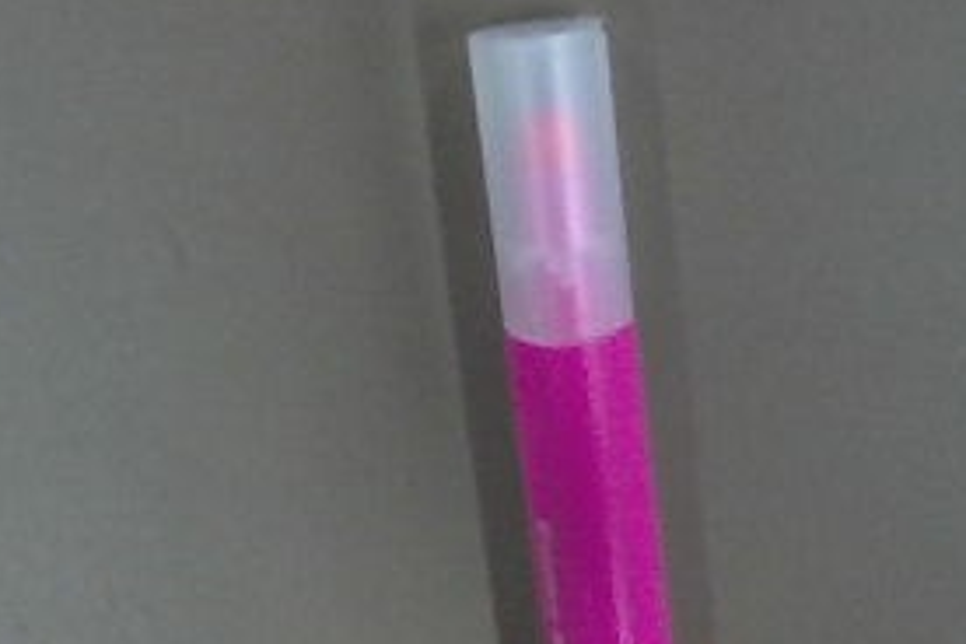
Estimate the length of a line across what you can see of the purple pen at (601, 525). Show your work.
Real span ≈ 1.5 cm
Edge pixels: (534, 534), (655, 519)
Span in the image = √((655 − 534)² + (534 − 519)²) = 122 px
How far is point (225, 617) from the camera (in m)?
0.207
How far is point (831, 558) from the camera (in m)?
0.206
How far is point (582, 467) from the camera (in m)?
0.189
